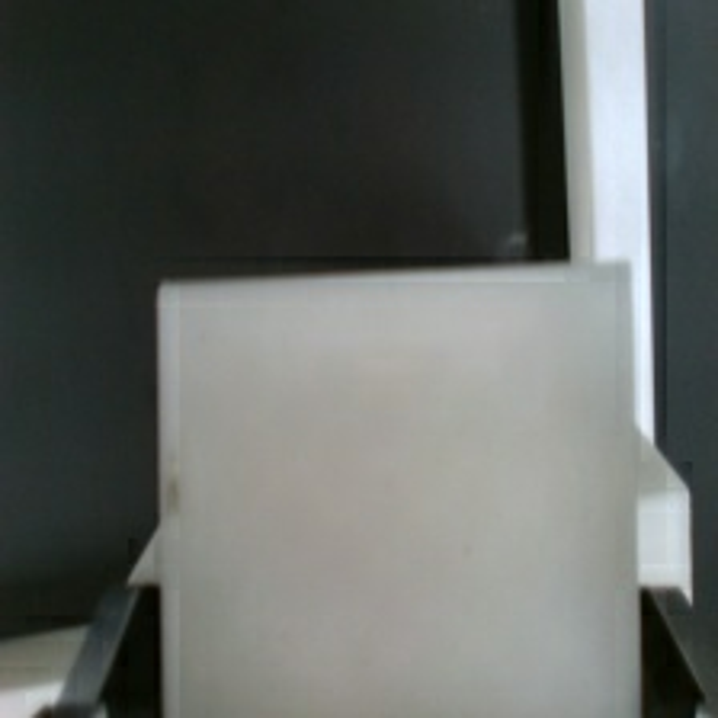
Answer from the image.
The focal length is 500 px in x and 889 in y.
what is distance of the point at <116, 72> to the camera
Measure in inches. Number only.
8.9
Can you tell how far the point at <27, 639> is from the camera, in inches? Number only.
10.3
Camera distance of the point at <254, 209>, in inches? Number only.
9.1
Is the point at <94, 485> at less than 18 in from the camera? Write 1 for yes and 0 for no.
1
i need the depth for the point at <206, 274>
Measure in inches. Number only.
9.3
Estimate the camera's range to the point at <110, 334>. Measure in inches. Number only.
9.5
